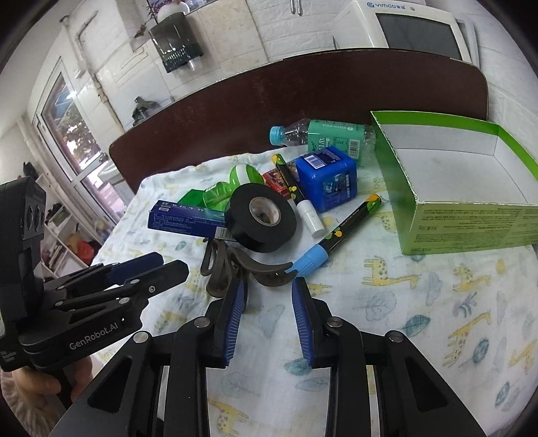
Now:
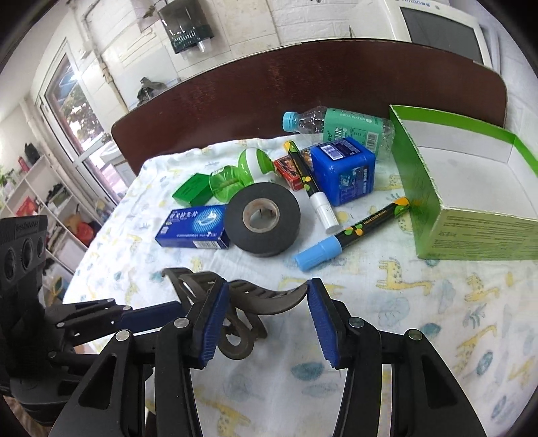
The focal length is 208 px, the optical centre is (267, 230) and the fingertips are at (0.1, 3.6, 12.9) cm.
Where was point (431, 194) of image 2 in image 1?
[407, 191]
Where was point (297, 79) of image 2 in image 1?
[281, 94]
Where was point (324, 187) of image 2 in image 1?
[310, 194]
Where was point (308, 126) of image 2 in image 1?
[293, 138]
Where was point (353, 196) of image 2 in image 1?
[338, 201]
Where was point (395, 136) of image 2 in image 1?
[376, 141]
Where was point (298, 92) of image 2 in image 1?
[283, 107]
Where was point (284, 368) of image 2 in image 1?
[277, 364]
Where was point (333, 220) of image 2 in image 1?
[319, 225]
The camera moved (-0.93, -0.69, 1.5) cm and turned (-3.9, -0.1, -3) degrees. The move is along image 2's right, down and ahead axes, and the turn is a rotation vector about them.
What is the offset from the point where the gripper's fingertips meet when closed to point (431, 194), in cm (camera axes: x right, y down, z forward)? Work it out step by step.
In image 1: (407, 191)
Lens distortion: too large to triangulate
Depth ≈ 11.9 cm
Right of the camera ≈ 12.3 cm
Down from the camera ≈ -2.7 cm
From the fingertips = (right, down, depth) − fingertips = (12.3, -2.7, 11.9) − (0.1, 3.6, 12.9) = (12.2, -6.3, -1.0) cm
Would the fingertips close on that exact spot? no
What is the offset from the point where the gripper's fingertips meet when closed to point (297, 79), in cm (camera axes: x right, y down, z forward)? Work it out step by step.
In image 1: (281, 94)
Lens distortion: too large to triangulate
Depth ≈ 23.0 cm
Right of the camera ≈ 4.1 cm
Down from the camera ≈ -20.9 cm
From the fingertips = (right, down, depth) − fingertips = (4.1, -20.9, 23.0) − (0.1, 3.6, 12.9) = (4.0, -24.5, 10.1) cm
Would the fingertips close on that exact spot? no
